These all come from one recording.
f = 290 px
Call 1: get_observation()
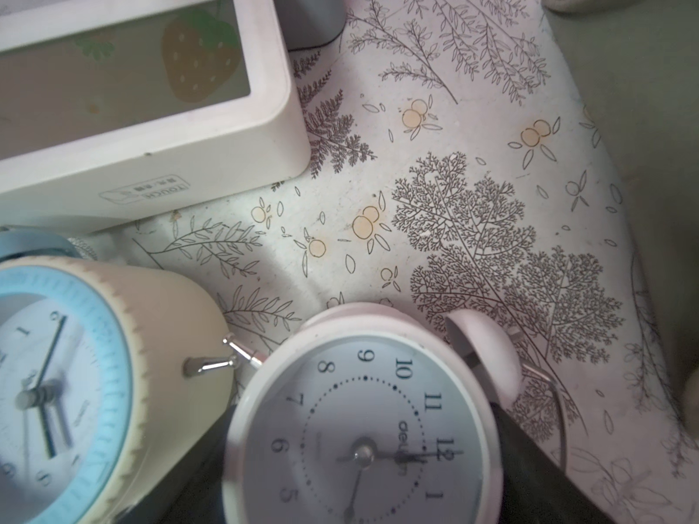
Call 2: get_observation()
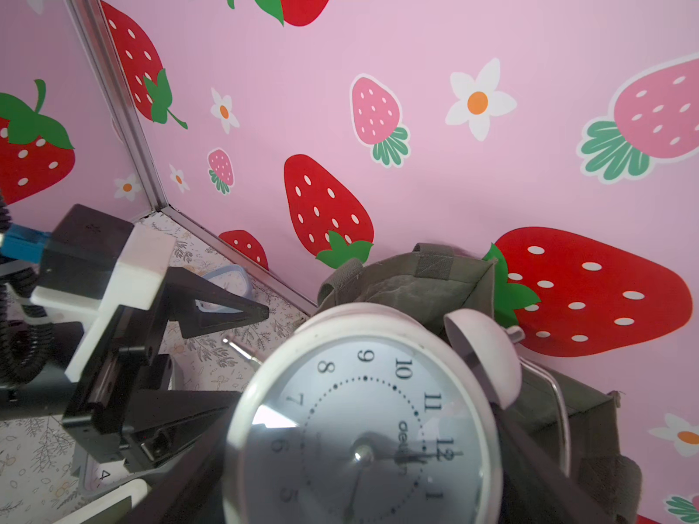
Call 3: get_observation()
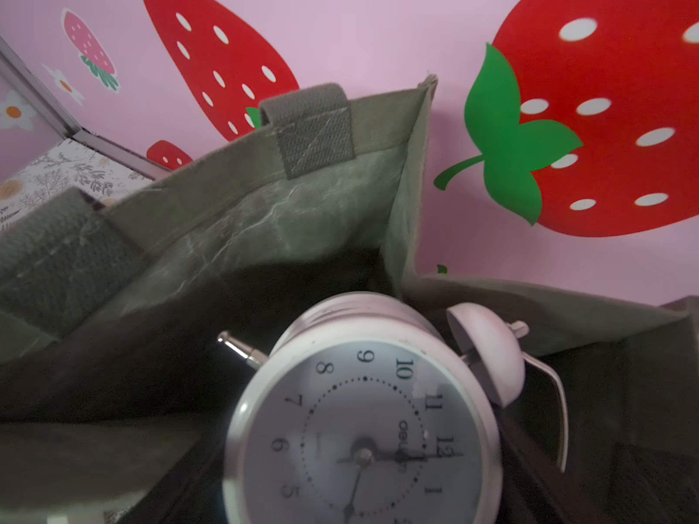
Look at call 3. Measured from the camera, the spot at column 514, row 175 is 8.6 inches away.
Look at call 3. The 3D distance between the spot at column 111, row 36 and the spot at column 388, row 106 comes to 15.8 inches.
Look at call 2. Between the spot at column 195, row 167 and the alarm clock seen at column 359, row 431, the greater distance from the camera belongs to the spot at column 195, row 167.
